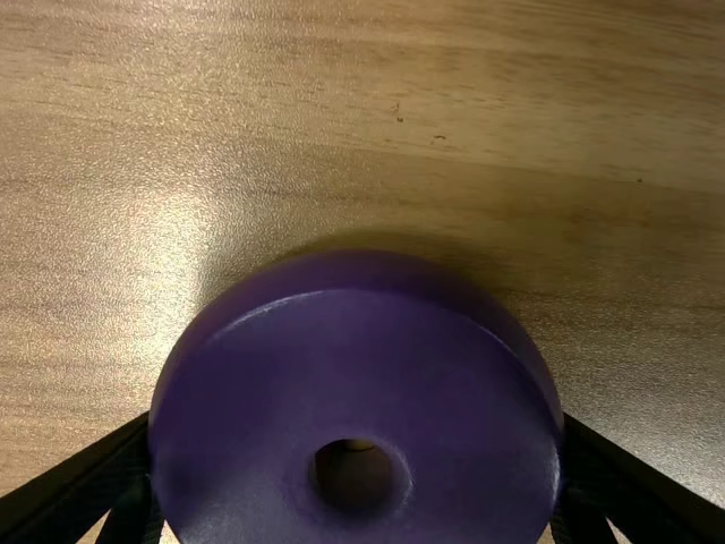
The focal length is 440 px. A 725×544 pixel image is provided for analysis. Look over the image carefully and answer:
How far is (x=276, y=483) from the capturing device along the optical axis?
0.241ft

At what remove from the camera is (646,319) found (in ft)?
0.285

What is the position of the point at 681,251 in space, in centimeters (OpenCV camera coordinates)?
(6.2, -0.4, 8.3)

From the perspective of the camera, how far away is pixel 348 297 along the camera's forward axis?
0.219 ft

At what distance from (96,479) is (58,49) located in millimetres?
71

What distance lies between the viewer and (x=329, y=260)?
0.242 feet

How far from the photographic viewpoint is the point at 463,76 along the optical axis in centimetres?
7.5

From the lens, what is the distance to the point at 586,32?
72 millimetres

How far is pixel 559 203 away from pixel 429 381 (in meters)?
0.041

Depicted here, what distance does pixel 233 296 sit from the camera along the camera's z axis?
0.239 ft

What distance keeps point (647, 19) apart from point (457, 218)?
4.4 centimetres

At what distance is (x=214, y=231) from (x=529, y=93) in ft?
0.204

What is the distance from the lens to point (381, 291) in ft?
0.220

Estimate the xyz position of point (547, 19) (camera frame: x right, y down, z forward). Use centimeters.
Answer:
(3.2, -4.2, 7.2)

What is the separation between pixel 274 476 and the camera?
0.073 m

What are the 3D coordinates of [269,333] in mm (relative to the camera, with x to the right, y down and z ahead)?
(-13, 9, 68)

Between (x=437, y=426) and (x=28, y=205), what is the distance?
0.086m
